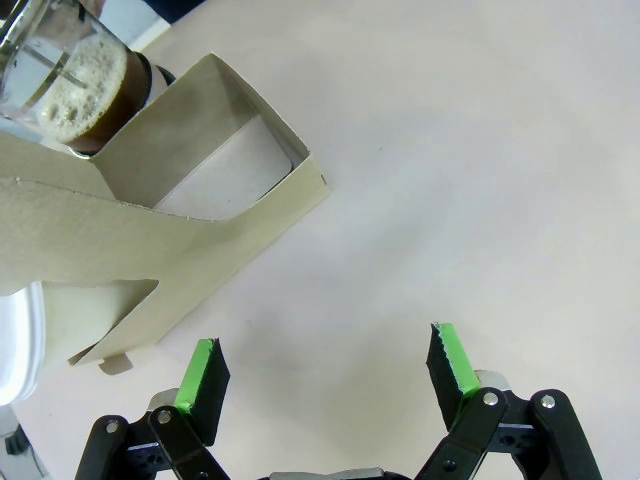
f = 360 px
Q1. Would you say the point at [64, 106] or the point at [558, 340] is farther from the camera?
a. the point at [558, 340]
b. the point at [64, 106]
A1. a

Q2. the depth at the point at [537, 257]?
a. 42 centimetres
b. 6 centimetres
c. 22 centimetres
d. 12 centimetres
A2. c

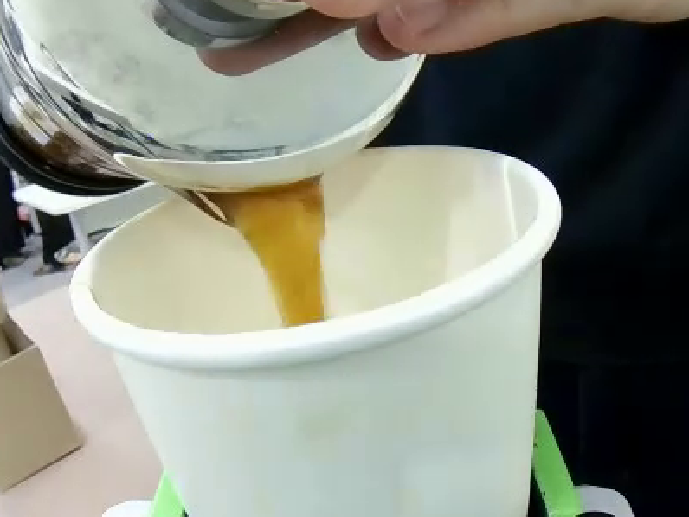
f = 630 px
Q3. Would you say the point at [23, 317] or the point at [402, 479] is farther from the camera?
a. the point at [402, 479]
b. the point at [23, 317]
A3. b

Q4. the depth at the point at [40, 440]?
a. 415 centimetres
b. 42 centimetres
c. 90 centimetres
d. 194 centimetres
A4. b

